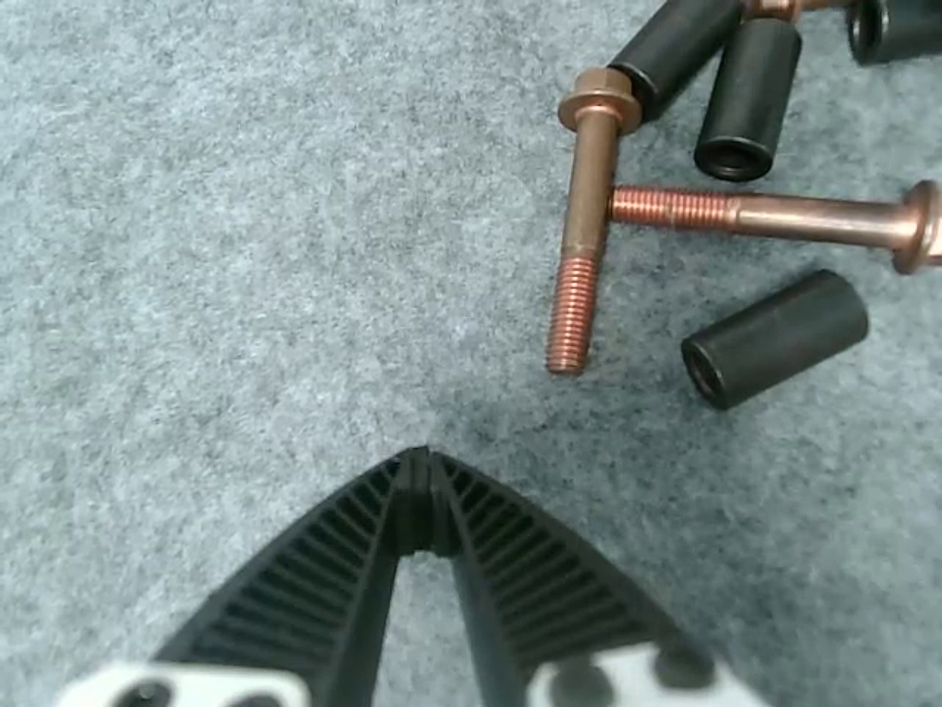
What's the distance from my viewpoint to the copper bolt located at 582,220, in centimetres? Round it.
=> Approximately 16cm.
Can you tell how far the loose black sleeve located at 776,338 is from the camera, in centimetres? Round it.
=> Approximately 14cm.
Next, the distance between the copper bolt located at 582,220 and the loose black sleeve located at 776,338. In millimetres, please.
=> Approximately 51mm.
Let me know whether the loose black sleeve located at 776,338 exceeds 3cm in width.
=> No.
